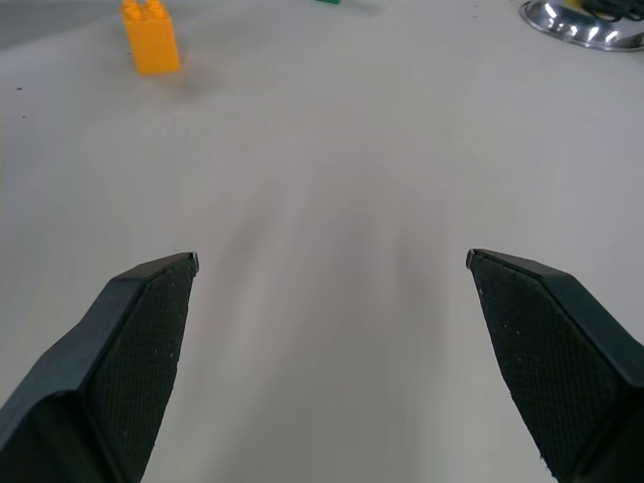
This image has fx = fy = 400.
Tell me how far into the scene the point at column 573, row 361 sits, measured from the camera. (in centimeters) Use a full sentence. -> From the lens, the point at column 573, row 361 is about 6.4 cm away.
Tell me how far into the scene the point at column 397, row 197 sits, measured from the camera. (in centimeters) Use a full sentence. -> From the lens, the point at column 397, row 197 is about 22.8 cm away.
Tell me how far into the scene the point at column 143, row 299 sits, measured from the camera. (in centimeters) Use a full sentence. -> From the lens, the point at column 143, row 299 is about 7.0 cm away.
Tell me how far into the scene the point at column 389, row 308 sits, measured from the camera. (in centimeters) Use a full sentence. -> From the lens, the point at column 389, row 308 is about 17.7 cm away.
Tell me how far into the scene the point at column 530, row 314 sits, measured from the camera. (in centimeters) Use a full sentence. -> From the lens, the point at column 530, row 314 is about 7.5 cm away.
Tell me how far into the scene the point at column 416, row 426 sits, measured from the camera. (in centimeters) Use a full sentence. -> From the lens, the point at column 416, row 426 is about 13.8 cm away.
